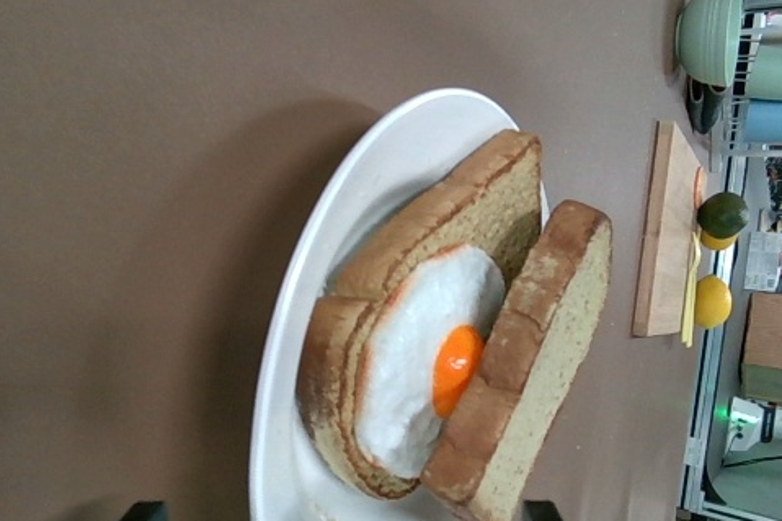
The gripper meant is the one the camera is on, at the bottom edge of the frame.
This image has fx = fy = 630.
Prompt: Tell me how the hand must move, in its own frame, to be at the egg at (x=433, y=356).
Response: Right by 0.027 m, up by 0.029 m and forward by 0.064 m.

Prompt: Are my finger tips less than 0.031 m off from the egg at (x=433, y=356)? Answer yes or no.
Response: No.

